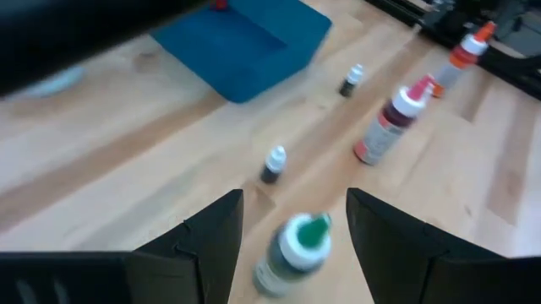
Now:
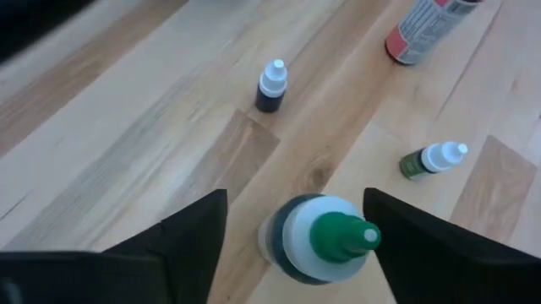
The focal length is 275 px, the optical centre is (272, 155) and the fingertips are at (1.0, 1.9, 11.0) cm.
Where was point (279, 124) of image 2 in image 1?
[277, 193]
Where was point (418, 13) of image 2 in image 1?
[372, 130]
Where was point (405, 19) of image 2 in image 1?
[365, 133]
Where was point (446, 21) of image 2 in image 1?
[389, 137]
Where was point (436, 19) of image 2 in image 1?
[383, 135]
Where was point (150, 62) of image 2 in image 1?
[189, 142]
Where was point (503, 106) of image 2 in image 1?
[439, 199]
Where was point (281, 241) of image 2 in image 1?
[278, 247]
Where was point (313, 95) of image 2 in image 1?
[302, 175]
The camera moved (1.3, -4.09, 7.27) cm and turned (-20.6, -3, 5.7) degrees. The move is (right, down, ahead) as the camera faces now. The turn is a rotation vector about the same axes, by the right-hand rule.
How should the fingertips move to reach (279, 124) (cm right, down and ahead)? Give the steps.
Same point in image 1: (277, 193)
Lens distortion: small
With the camera's turn undone = (277, 193) rotated by (20.6, 3, -5.7) degrees = (291, 92)
Parallax in y = 92 - 124 = -32 px
Pixels from centre = 92 - 155 = -63 px
Depth = (focal length * move down - pixels from centre * move ahead) / parallax = (275 * (-4.09) - (-63) * 7.27) / (-32) = (-1124.75 - (-458.01)) / (-32) = -666.74 / (-32) = 20.8 cm
Right of the camera = (x - centre x) * depth / focal length = (279 - 272) * 20.8 / 275 = 0.5 cm
Down from the camera = (y - centre y) * depth / focal length = (124 - 155) * 20.8 / 275 = -2.3 cm
From the fingertips = (right, down, depth) - fingertips = (0.5, -2.3, 20.8) - (1.0, 1.9, 11.0) = (-0.5, -4.2, 9.8) cm
Would closing now pinch that exact spot? no
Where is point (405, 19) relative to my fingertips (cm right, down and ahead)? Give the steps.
Same point in image 1: (365, 133)
Lens distortion: small
With the camera's turn undone = (365, 133) rotated by (20.6, 3, -5.7) degrees = (384, 13)
Parallax in x = 384 - 405 = -21 px
Pixels from centre = 384 - 272 = 112 px
Depth = (focal length * move right - pixels from centre * move ahead) / parallax = (275 * 1.3 - 112 * 7.27) / (-21) = (357.5 - 814.24) / (-21) = -456.74 / (-21) = 21.7 cm
Right of the camera ~ 10.6 cm
Down from the camera ~ -10.9 cm
From the fingertips = (right, down, depth) - fingertips = (10.6, -10.9, 21.7) - (1.0, 1.9, 11.0) = (9.6, -12.8, 10.7) cm
Would closing now pinch that exact spot? no
